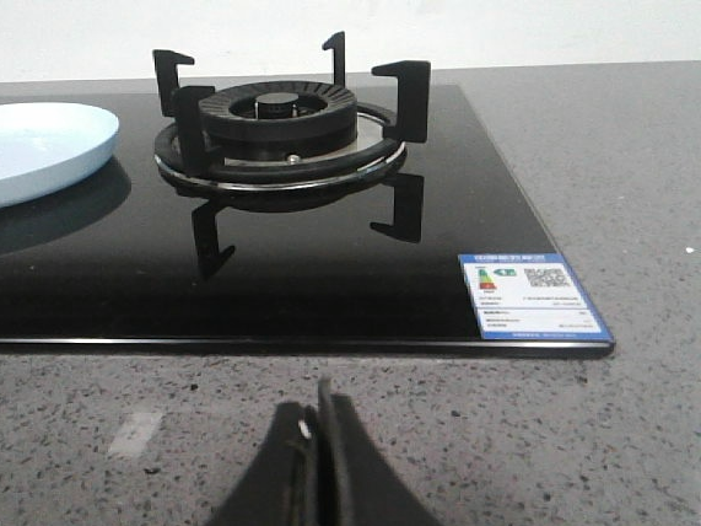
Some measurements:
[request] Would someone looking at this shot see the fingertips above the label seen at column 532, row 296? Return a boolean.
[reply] false
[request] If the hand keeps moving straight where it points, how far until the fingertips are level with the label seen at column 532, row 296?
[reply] 135 mm
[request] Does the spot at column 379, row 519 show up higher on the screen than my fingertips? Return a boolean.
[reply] false
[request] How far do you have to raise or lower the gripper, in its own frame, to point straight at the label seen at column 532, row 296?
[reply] 23 mm down
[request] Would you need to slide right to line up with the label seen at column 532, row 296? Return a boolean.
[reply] true
